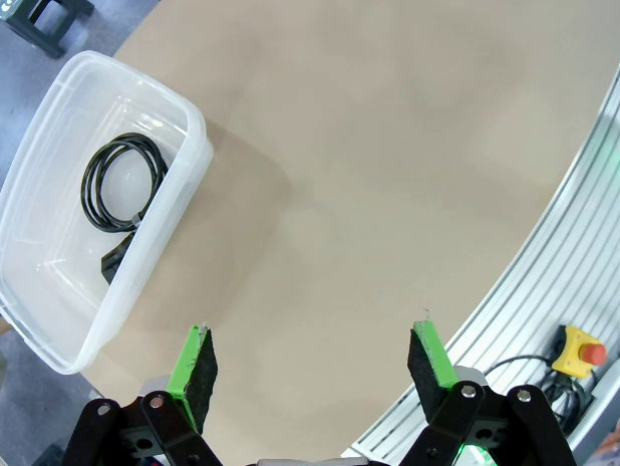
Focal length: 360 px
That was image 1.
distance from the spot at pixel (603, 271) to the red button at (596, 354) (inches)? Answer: around 7.3 inches
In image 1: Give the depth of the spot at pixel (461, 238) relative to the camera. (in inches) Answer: around 16.1 inches
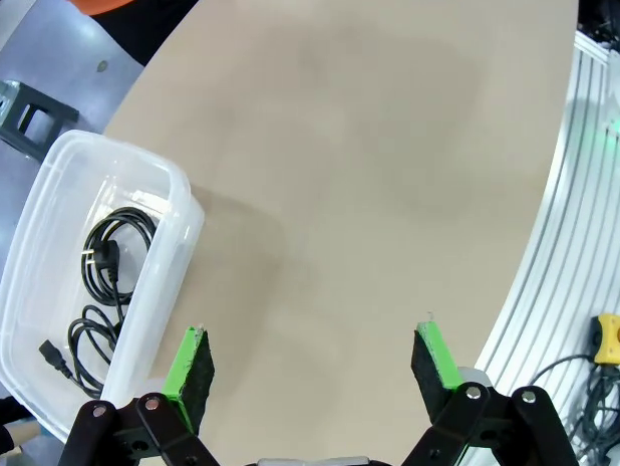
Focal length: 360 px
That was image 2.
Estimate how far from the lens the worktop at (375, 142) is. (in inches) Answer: around 16.9 inches
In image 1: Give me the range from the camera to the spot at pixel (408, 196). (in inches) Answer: around 16.2 inches
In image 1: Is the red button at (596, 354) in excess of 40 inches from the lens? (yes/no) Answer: no
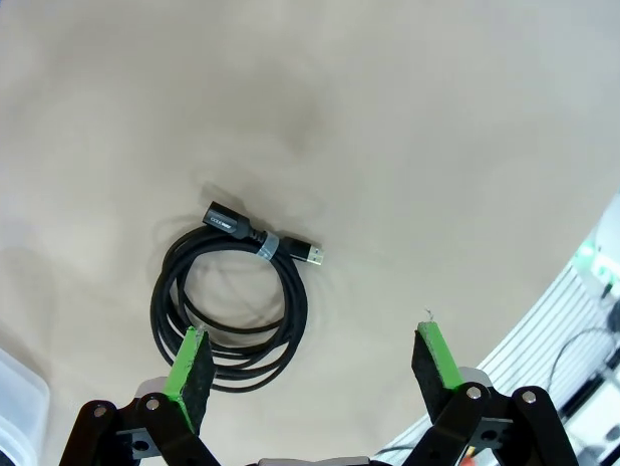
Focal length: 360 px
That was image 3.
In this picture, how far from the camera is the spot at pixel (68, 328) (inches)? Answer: around 11.1 inches
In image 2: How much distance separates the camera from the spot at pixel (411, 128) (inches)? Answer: around 16.8 inches
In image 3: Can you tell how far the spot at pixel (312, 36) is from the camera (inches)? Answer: around 9.3 inches
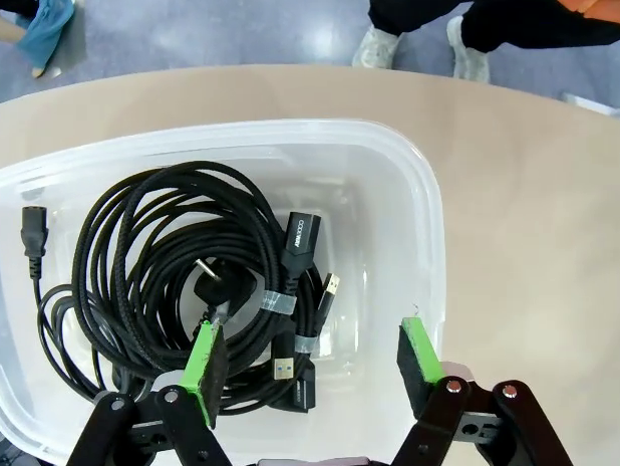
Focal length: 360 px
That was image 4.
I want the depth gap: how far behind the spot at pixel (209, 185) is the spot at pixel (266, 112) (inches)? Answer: around 2.1 inches
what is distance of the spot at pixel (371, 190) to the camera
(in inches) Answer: around 8.9 inches
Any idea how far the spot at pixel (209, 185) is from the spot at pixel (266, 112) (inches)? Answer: around 3.4 inches
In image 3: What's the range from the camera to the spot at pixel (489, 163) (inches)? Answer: around 11.2 inches
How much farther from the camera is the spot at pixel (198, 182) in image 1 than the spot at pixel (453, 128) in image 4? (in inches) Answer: 6.3 inches
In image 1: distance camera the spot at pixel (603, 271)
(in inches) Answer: around 21.0 inches
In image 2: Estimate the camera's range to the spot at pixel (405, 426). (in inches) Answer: around 14.3 inches
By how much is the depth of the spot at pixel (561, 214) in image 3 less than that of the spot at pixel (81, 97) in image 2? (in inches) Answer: 50.4 inches
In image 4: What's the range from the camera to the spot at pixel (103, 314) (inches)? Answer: around 8.3 inches
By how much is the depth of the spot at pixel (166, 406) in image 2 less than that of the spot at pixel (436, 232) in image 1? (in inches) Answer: 12.7 inches
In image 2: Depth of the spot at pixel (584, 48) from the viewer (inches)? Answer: around 22.6 inches
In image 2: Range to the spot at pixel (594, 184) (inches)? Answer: around 20.6 inches
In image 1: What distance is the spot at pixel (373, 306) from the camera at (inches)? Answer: around 16.4 inches
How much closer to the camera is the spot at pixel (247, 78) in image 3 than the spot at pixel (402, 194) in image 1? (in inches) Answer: 6.8 inches
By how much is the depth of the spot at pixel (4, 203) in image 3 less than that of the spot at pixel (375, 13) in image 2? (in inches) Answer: 9.1 inches
